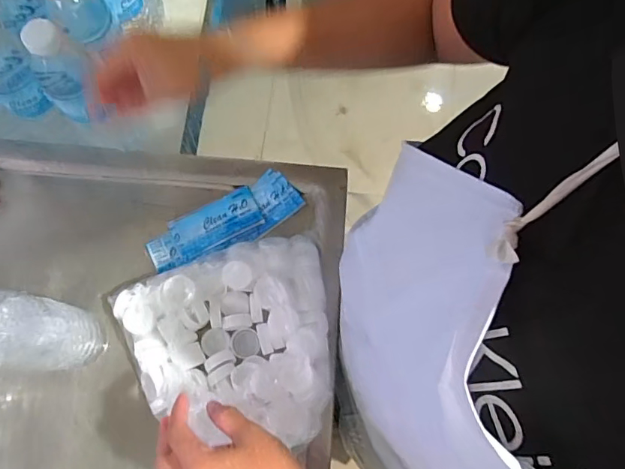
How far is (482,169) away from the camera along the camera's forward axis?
0.917 feet

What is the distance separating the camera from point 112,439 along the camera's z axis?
0.473 metres

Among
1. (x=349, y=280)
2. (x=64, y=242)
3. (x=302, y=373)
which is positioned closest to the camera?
(x=349, y=280)

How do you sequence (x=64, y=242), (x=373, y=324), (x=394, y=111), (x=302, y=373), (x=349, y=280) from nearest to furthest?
1. (x=373, y=324)
2. (x=349, y=280)
3. (x=302, y=373)
4. (x=64, y=242)
5. (x=394, y=111)

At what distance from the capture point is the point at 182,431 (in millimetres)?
374

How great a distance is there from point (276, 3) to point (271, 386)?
126.5cm

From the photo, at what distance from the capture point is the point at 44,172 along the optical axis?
546 mm

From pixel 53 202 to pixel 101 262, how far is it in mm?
93

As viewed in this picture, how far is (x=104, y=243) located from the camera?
1.765 feet

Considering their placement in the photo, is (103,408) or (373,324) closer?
(373,324)

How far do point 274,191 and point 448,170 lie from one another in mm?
284

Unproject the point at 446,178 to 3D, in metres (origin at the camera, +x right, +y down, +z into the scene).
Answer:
(0.081, -0.034, 0.294)

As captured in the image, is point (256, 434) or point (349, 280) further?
point (349, 280)

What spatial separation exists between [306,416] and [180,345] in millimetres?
142

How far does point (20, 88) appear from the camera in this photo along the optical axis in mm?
468

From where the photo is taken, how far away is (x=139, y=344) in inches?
18.96

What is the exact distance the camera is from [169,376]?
0.472m

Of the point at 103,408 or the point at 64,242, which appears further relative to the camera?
the point at 64,242

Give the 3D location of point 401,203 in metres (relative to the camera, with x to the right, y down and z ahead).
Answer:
(0.060, -0.021, 0.327)

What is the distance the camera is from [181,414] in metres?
0.391

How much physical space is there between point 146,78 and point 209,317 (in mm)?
239

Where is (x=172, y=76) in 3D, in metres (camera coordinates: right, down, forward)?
(-0.118, -0.133, 0.400)

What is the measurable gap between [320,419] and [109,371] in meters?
0.226
